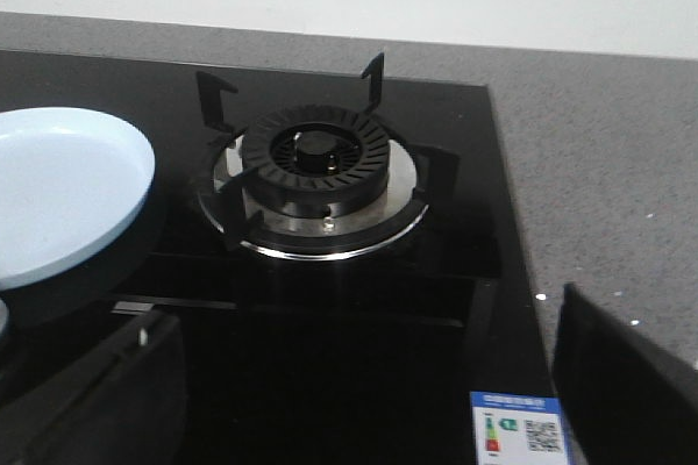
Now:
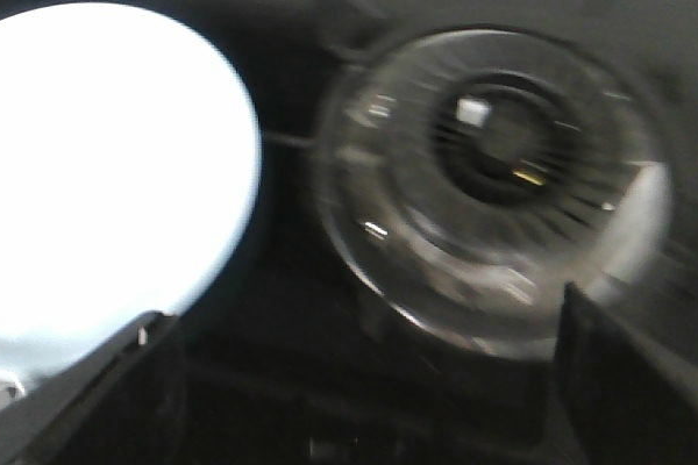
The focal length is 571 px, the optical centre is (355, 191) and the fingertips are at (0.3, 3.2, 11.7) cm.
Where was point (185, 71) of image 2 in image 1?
[110, 140]
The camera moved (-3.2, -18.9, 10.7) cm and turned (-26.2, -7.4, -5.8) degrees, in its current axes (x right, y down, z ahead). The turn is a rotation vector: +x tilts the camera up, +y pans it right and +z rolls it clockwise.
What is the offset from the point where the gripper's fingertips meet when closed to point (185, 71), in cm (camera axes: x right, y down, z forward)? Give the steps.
In image 1: (110, 140)
Lens distortion: small
Without the rotation = (110, 140) rotated by (26.2, 7.4, 5.8) degrees = (182, -172)
Disparity in y = -172 - 71 = -243 px
Pixels from centre = -172 - 191 = -363 px
Depth = (focal length * move down - pixels from centre * move ahead) / disparity = (571 * (-18.9) - (-363) * 10.7) / (-243) = (-10791.9 - (-3884.1)) / (-243) = -6907.8 / (-243) = 28.4 cm
Right of the camera = (x - centre x) * depth / focal length = (185 - 355) * 28.4 / 571 = -8.5 cm
Down from the camera = (y - centre y) * depth / focal length = (71 - 191) * 28.4 / 571 = -6.0 cm
Offset = (right, down, depth) - fingertips = (-8.5, -6.0, 28.4) - (0.3, 3.2, 11.7) = (-8.8, -9.2, 16.7) cm
Between the fingers? no
